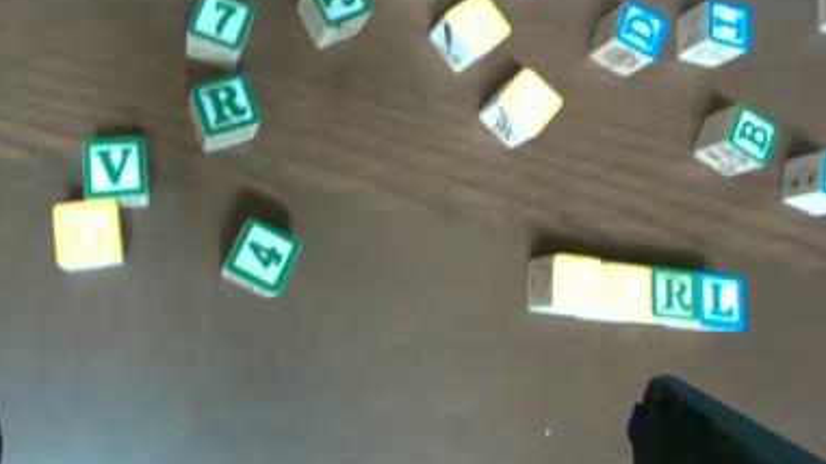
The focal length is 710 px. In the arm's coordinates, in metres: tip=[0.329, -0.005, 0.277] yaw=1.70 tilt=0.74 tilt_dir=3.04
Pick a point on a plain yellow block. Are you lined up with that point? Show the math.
Plain yellow block: pixel (85, 220)
Spot straight below the gripper: (192, 369)
Error right in the picture ≈ -0.057 m
Error up in the picture ≈ 0.071 m
Picture right, in the arm's axes = (cos(yaw), sin(yaw)) = (cos(1.70), sin(1.70)) = (-0.129, 0.992)
Picture up, in the arm's axes = (-sin(yaw), cos(yaw)) = (-0.992, -0.129)
Move = error right * picture right + error up * picture up = -0.057 * (-0.129, 0.992) + 0.071 * (-0.992, -0.129) = (-0.063, -0.066) m
Target = tip + move = (0.329, -0.005) + (-0.063, -0.066) = (0.266, -0.071) m
Length of the move = sqrt((-0.063)^2 + (-0.066)^2) = 0.091 m
Lined up (within 0.02 m)? 0.091 >= 0.02, so no
